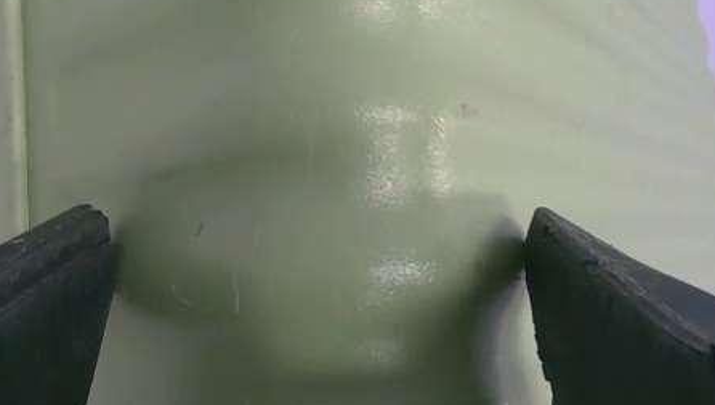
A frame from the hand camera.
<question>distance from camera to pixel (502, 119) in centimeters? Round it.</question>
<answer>The scene depth at pixel (502, 119) is 15 cm.</answer>
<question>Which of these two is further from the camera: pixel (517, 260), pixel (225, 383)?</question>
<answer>Measured from the camera, the farther of pixel (517, 260) and pixel (225, 383) is pixel (517, 260).</answer>
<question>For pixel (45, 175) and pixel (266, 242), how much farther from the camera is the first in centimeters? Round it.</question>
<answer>With pixel (266, 242) set to zero depth, pixel (45, 175) sits at 3 cm.</answer>
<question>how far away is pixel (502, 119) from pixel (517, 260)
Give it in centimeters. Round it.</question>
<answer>The distance of pixel (517, 260) from pixel (502, 119) is about 3 cm.</answer>
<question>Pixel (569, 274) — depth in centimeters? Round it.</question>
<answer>The estimated depth of pixel (569, 274) from the camera is 12 cm.</answer>
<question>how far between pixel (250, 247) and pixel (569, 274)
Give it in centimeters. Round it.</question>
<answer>Pixel (569, 274) lies at a distance from pixel (250, 247) of about 5 cm.</answer>
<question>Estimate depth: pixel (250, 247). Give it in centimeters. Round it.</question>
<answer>Pixel (250, 247) lies at roughly 12 cm from the camera.</answer>
